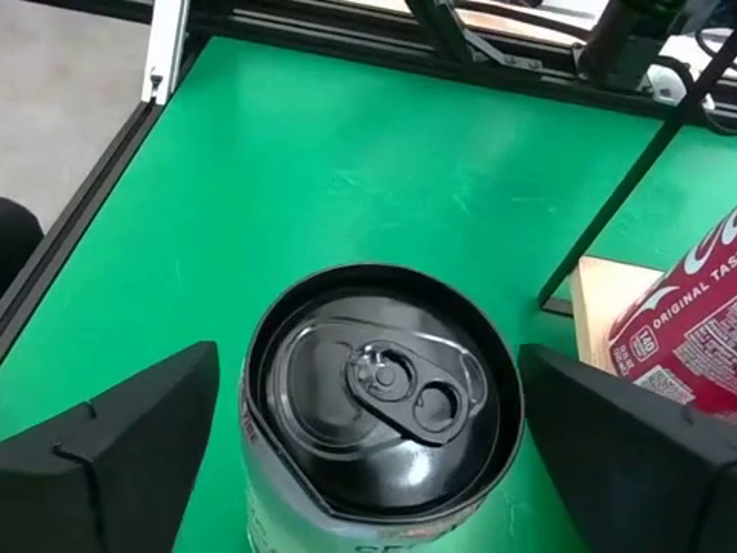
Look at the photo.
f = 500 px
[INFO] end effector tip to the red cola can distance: 14.2 centimeters
